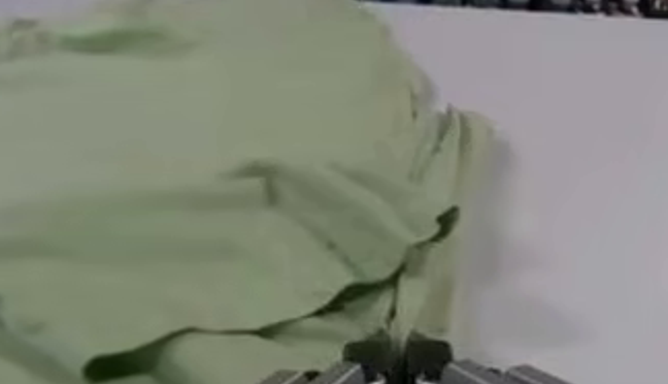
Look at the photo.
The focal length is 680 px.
distance camera point (279, 325) -> about 25.7 centimeters
distance camera point (433, 285) -> about 25.4 centimeters
distance camera the shirt at (104, 170) -> about 32.9 centimeters
distance camera point (320, 9) -> about 49.6 centimeters
distance camera point (380, 108) -> about 38.0 centimeters
distance camera point (149, 193) -> about 29.5 centimeters
I want to know how far point (598, 145) is from the shirt at (104, 170). -> about 25.0 centimeters
Give the depth of point (473, 184) relative to the camera. -> about 32.3 centimeters
